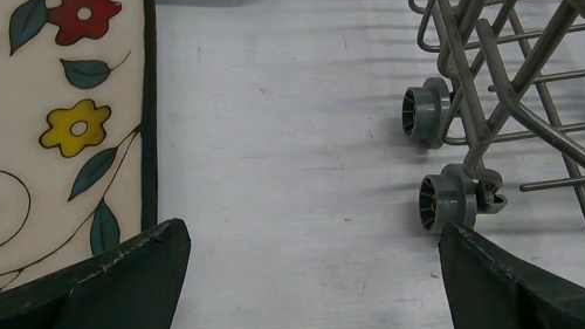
Does reaching the cream floral square plate at 60,166 mean moving the hand left or right? Hmm, left.
From the fingertips, how far forward (along the gripper axis) is the cream floral square plate at 60,166? Round it. Looks like 2 in.
